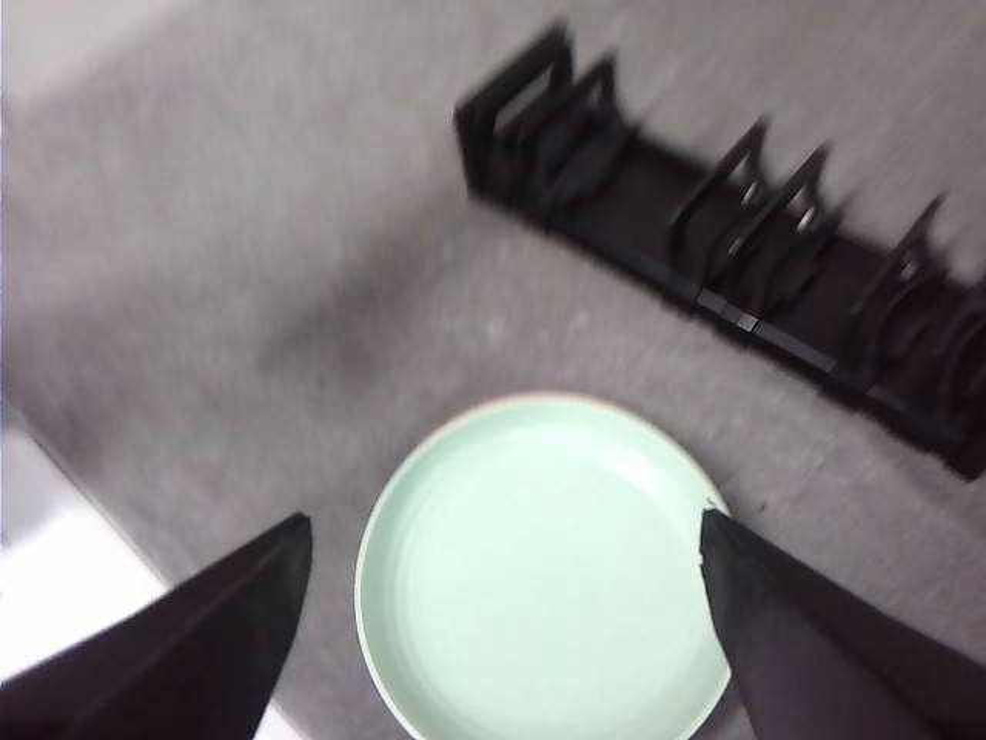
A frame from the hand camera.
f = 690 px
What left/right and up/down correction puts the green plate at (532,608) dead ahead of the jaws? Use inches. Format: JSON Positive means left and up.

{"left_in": -0.6, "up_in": -7.6}

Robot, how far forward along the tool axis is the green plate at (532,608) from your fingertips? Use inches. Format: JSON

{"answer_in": 8.2}

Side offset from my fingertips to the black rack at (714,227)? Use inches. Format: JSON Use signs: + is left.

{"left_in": -5.8}

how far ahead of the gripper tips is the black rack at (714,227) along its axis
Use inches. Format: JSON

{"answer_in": 15.2}

